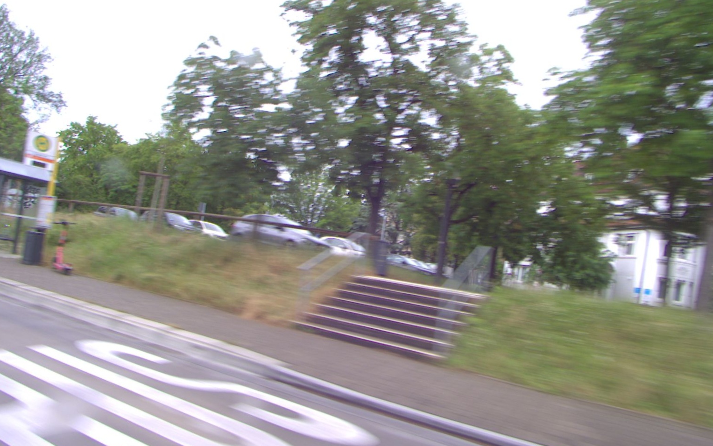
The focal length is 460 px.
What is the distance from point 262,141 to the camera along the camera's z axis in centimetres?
1026

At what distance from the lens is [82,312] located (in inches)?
276

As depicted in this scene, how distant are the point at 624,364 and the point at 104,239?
41.8ft

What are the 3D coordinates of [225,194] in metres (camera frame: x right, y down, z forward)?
(-2.98, -0.63, 10.39)

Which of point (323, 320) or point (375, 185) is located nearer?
point (323, 320)

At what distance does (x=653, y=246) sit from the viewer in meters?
37.7

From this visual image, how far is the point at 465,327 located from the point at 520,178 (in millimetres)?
12339

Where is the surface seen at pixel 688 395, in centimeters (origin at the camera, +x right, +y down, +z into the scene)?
(417, 209, 582)

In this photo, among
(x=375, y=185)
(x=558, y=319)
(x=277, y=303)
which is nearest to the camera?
(x=558, y=319)

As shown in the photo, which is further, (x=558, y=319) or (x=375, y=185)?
(x=375, y=185)

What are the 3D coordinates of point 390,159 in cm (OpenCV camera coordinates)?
(95, -176, 1342)

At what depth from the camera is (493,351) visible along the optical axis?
709 cm

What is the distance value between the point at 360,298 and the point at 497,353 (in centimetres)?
287

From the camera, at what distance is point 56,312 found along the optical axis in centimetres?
727

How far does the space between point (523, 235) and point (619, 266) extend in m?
22.7

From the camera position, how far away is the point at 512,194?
2021 cm

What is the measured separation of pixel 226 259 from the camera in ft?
36.9

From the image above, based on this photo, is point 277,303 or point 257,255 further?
point 257,255

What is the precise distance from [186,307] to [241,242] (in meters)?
3.66

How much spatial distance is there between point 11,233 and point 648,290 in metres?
41.9

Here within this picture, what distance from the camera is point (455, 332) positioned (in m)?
7.35

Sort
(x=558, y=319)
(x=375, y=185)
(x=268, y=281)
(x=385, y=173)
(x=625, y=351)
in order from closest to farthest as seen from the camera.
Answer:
(x=625, y=351) < (x=558, y=319) < (x=268, y=281) < (x=385, y=173) < (x=375, y=185)

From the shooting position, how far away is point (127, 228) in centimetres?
1411
